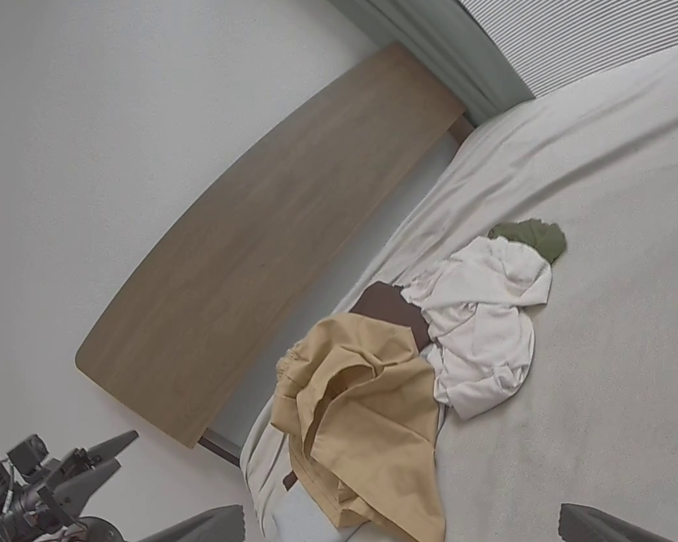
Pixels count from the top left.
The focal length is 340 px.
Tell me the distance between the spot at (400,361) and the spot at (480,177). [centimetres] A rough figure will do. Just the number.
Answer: 61
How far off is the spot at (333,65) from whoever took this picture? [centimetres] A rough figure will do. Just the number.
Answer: 118
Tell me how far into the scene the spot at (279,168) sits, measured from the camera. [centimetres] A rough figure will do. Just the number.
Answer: 100
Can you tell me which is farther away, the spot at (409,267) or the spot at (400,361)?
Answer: spot at (409,267)
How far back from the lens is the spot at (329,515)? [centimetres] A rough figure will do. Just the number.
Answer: 35
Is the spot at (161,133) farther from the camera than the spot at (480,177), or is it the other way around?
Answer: spot at (161,133)
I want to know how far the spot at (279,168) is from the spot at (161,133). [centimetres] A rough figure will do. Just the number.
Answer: 37
